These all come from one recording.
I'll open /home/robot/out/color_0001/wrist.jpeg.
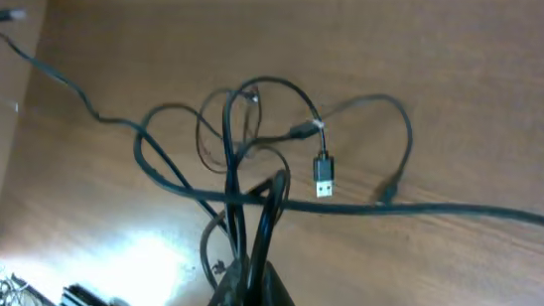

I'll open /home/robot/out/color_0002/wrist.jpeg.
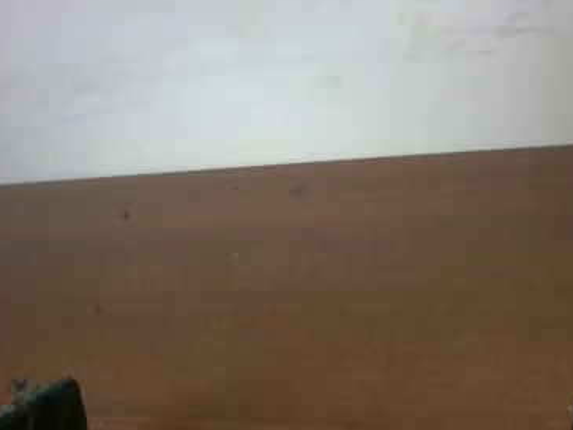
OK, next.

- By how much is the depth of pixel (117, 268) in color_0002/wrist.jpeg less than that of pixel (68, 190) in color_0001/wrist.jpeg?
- 17.8 centimeters
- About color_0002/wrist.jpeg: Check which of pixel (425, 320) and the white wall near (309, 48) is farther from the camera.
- The white wall near (309, 48)
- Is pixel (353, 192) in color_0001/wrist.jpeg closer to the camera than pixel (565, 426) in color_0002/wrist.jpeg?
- No
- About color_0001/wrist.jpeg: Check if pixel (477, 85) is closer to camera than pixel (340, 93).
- Yes
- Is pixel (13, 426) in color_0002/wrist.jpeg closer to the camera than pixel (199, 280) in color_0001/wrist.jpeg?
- Yes
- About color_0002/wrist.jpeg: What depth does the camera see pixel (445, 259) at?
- 41.2 centimeters
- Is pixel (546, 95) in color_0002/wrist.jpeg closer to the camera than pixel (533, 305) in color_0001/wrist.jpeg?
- No
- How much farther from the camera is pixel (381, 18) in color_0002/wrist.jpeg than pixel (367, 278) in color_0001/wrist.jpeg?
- 13.6 centimeters
